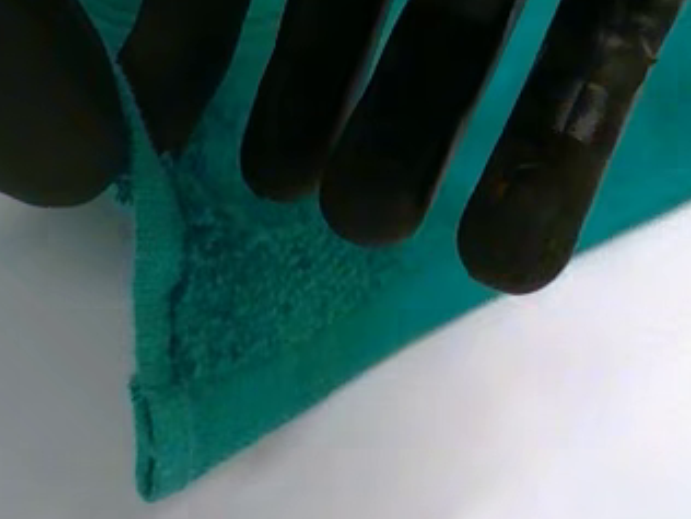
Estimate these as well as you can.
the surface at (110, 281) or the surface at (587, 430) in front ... the surface at (110, 281)
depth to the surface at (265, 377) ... 196 mm
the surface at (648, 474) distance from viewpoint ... 261 mm
